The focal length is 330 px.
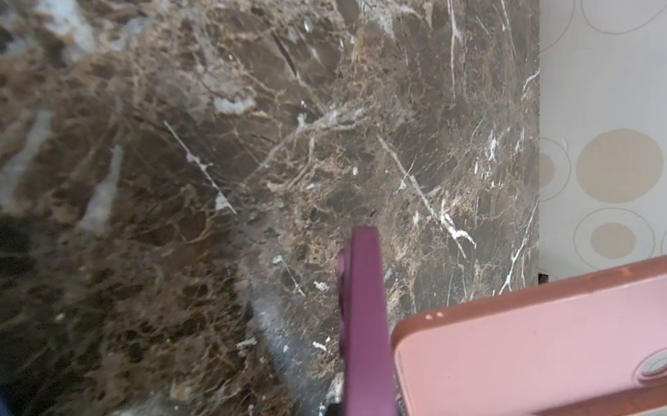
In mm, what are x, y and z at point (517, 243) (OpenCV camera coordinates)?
(234, 42, 404)

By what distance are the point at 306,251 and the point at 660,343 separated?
6.15 inches

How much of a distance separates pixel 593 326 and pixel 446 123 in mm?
160

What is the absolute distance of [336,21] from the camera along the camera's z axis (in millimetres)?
159

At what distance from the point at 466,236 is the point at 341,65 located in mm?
186

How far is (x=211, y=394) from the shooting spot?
11.7 cm

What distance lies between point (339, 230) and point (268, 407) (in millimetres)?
78

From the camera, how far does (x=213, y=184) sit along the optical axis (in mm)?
118

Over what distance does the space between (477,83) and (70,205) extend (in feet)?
0.953

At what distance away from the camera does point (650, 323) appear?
0.403 ft

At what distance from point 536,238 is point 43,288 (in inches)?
21.82

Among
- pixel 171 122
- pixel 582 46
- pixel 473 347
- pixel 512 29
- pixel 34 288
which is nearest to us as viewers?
pixel 34 288

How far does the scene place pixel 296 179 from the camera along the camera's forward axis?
0.471 ft

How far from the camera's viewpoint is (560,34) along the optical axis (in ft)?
1.584

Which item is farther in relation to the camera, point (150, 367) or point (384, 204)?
point (384, 204)

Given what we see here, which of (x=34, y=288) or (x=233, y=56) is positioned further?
(x=233, y=56)

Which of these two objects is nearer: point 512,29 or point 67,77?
point 67,77

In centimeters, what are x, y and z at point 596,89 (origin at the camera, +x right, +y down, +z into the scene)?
(38.4, -16.2, 46.9)

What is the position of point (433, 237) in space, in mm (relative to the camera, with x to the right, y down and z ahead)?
(73, 20, 236)

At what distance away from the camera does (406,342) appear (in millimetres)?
126

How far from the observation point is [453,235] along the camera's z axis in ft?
0.857

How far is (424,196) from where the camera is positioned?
0.737 feet

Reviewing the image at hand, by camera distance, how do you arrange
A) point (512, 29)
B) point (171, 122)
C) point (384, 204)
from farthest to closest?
point (512, 29), point (384, 204), point (171, 122)
